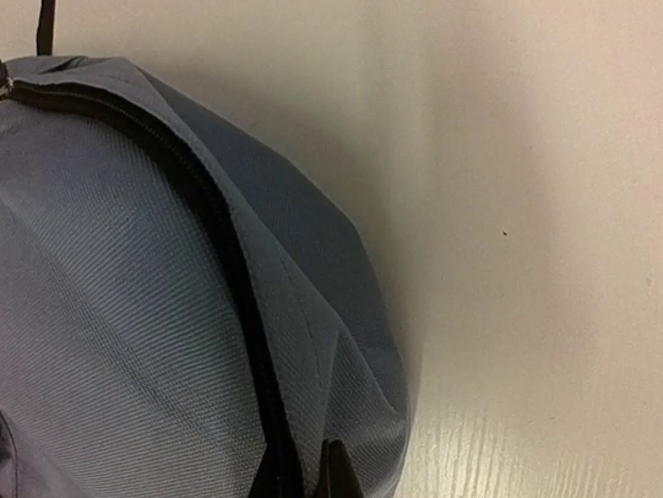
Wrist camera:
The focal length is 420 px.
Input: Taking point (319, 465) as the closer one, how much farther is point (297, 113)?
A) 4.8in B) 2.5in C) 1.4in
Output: A
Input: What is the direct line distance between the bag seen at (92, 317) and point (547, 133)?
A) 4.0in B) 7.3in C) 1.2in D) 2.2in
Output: B
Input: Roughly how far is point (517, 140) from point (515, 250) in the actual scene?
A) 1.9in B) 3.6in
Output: A
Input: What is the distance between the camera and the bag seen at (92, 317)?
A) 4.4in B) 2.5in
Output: A
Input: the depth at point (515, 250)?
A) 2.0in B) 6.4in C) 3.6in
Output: B
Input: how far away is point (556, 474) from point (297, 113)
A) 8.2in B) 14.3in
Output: A
